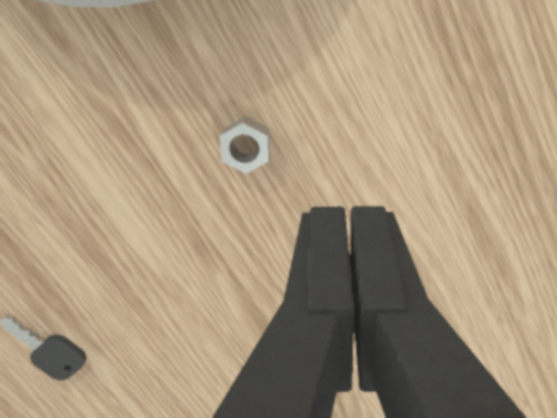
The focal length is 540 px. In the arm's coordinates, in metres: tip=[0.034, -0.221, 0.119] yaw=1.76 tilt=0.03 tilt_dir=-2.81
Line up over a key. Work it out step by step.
Key: at (48, 351)
Going straight down, the gripper lands at: (334, 84)
Gap right in the image ≈ -0.143 m
Gap up in the image ≈ -0.135 m
Image right, in the arm's axes = (cos(yaw), sin(yaw)) = (cos(1.76), sin(1.76)) = (-0.188, 0.982)
Image up, in the arm's axes = (-sin(yaw), cos(yaw)) = (-0.982, -0.188)
Move = gap right × image right + gap up × image up = -0.143 × (-0.188, 0.982) + (-0.135) × (-0.982, -0.188) = (0.159, -0.115) m
New position = tip + move = (0.034, -0.221) + (0.159, -0.115) = (0.193, -0.336) m
Distance to move = √(0.159² + (-0.115)²) = 0.196 m
Lined up before the move (within 0.02 m)? 0.196 ≥ 0.02, so no
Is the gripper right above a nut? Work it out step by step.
Nut: at (239, 156)
Going straight down, the gripper lands at: (334, 84)
Gap right in the image ≈ -0.040 m
Gap up in the image ≈ -0.030 m
Image right, in the arm's axes = (cos(yaw), sin(yaw)) = (cos(1.76), sin(1.76)) = (-0.188, 0.982)
Image up, in the arm's axes = (-sin(yaw), cos(yaw)) = (-0.982, -0.188)
Move = gap right × image right + gap up × image up = -0.040 × (-0.188, 0.982) + (-0.030) × (-0.982, -0.188) = (0.037, -0.034) m
New position = tip + move = (0.034, -0.221) + (0.037, -0.034) = (0.071, -0.255) m
Distance to move = √(0.037² + (-0.034)²) = 0.050 m
Lined up (within 0.02 m)? 0.050 ≥ 0.02, so no
